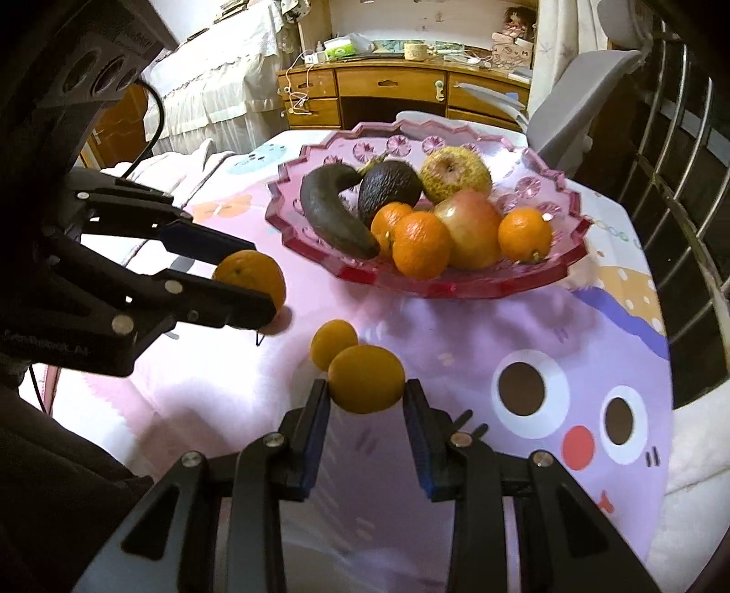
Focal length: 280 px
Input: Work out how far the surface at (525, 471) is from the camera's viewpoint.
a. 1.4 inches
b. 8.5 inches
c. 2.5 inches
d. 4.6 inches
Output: c.
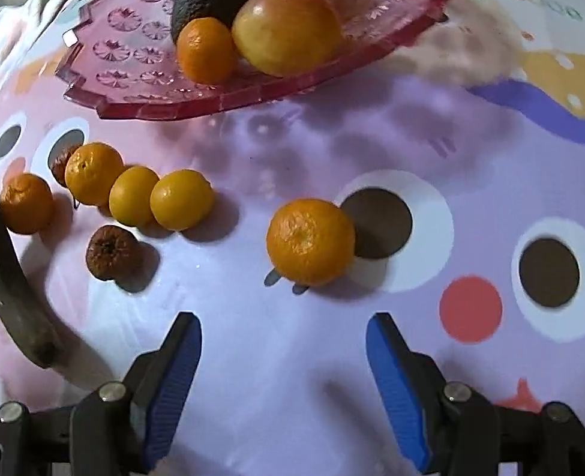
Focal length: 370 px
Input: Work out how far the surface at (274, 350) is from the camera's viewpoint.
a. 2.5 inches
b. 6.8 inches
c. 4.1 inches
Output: b.
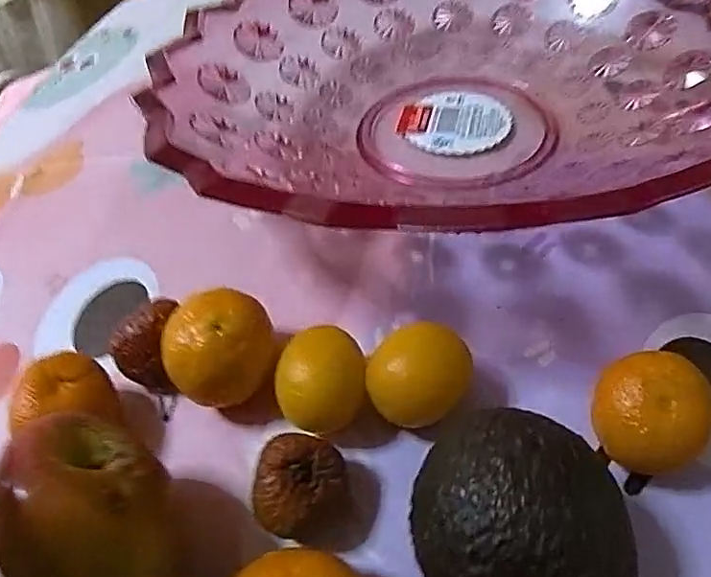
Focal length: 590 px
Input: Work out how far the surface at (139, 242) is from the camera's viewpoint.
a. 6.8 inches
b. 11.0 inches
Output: b.
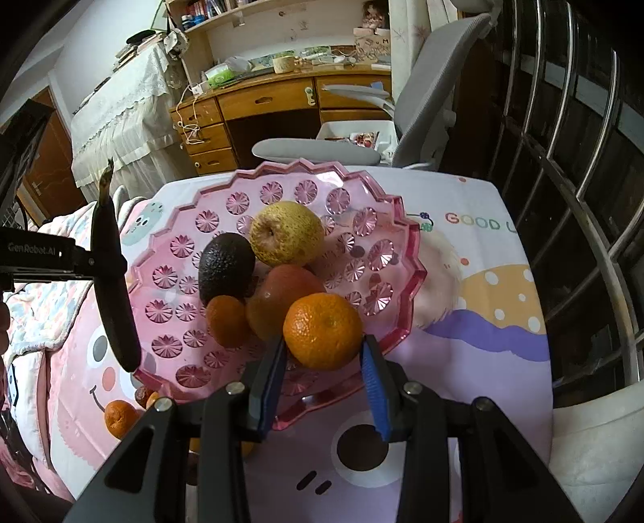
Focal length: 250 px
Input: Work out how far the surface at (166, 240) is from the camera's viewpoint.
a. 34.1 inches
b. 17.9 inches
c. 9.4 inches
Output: c.
